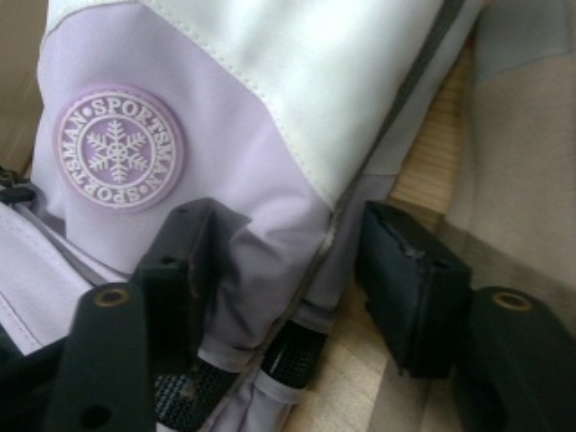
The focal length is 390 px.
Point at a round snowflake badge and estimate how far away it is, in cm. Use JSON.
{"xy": [117, 150], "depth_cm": 9.4}
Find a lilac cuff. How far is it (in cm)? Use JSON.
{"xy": [245, 224], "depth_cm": 9.1}
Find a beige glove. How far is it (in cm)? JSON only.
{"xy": [551, 162], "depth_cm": 8.1}
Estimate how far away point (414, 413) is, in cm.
8.1
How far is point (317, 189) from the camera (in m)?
0.086
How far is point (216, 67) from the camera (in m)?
0.089
